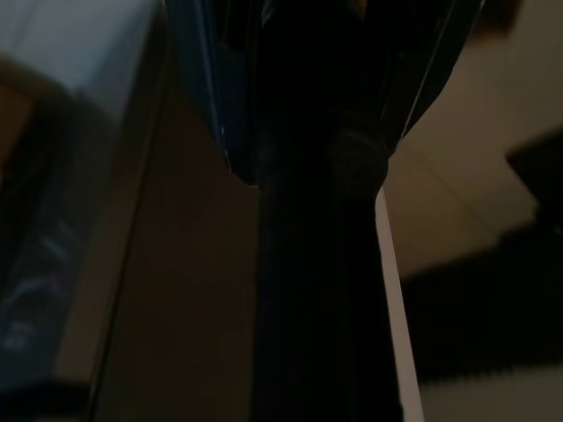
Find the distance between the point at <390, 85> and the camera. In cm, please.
Maybe 7.1 cm.
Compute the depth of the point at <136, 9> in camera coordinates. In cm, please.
Looks like 83.8 cm.
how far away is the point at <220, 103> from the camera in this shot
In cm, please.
The point at <220, 103> sits about 6.8 cm away.
